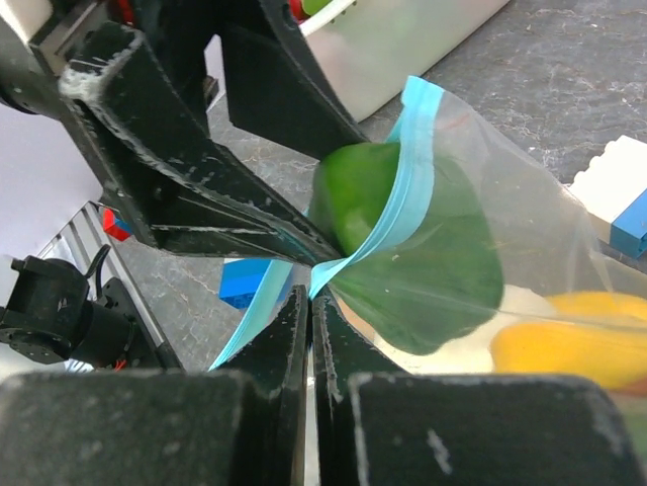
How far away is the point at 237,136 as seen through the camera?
60.0cm

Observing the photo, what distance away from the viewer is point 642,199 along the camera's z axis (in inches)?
11.45

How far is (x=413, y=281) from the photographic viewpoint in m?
0.158

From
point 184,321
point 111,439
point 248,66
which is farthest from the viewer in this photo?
point 184,321

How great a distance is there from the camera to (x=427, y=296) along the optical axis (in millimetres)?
161

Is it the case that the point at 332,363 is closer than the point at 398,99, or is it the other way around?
the point at 332,363

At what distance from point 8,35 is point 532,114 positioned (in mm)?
394

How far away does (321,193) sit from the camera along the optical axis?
17.9 centimetres

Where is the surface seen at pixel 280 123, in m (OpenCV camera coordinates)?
(-0.019, -0.054, 0.195)

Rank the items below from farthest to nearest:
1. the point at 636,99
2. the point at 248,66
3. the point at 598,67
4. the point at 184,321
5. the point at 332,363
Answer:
the point at 184,321 → the point at 598,67 → the point at 636,99 → the point at 248,66 → the point at 332,363

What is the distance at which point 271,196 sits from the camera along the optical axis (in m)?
0.153

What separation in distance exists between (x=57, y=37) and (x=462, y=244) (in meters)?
0.141

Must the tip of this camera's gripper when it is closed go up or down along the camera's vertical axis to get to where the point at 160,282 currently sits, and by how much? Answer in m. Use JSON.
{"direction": "down", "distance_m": 0.032}

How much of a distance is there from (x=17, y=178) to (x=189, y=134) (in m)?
0.661

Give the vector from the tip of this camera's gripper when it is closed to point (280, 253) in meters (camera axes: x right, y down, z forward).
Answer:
(-0.013, -0.013, 0.032)

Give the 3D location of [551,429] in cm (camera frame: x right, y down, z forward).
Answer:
(1.6, 1.4, 3.2)

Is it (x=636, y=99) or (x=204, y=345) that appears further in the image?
(x=204, y=345)

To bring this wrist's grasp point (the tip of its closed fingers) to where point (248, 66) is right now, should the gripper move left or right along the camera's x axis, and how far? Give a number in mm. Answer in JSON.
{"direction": "left", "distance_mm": 26}

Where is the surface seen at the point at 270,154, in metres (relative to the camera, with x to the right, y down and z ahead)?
(-0.067, -0.111, 0.547)

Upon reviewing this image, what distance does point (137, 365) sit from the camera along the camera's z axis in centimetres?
46.9

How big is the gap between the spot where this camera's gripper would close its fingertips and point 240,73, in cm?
9.6

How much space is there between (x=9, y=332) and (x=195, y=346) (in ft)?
0.545

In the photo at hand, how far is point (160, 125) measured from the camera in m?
0.115

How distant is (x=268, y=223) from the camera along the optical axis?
0.523ft

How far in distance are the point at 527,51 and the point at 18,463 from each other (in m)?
0.505

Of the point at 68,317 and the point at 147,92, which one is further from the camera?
the point at 68,317

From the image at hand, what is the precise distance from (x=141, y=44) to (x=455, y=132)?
0.408ft
